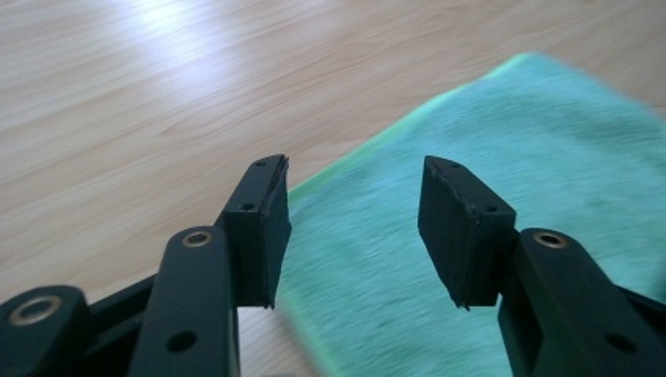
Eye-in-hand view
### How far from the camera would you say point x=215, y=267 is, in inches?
about 2.4in

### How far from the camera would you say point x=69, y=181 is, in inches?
about 6.5in

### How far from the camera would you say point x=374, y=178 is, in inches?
about 7.2in

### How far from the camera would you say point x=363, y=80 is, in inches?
about 8.8in

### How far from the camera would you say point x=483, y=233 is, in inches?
about 2.8in

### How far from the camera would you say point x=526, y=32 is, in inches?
about 10.6in

